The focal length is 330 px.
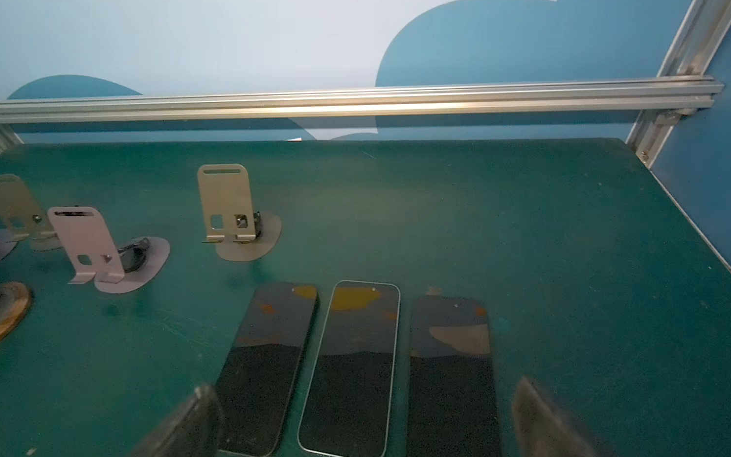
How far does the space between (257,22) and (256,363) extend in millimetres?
436

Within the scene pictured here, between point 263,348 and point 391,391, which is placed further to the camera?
point 263,348

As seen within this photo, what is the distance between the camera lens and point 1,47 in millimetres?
540

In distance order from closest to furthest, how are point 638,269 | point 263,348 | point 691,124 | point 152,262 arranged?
1. point 263,348
2. point 638,269
3. point 152,262
4. point 691,124

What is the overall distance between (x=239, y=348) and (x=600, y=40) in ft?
1.877

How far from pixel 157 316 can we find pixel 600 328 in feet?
1.454

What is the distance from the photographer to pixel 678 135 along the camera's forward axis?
0.466 metres

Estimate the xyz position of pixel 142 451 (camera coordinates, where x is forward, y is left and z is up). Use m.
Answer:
(0.069, 0.046, -0.042)

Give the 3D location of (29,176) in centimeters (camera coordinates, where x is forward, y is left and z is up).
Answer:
(56.8, 59.5, 8.6)

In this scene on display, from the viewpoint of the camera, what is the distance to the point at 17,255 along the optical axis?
440 mm

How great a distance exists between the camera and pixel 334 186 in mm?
483

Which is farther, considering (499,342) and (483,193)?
(483,193)

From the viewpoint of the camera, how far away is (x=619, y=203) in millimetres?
413

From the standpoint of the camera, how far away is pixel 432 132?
544 millimetres

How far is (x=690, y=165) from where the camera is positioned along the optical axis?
448mm

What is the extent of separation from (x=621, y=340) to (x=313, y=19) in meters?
0.508

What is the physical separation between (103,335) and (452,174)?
46.0 centimetres

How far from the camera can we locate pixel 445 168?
0.495m

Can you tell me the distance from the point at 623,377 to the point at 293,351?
28.3cm

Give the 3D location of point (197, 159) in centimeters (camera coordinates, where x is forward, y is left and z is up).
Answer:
(56.6, 29.4, 11.5)

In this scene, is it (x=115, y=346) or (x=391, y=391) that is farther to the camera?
(x=115, y=346)

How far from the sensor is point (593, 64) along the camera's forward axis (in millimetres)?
458

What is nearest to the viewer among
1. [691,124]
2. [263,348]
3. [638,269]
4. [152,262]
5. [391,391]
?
[391,391]
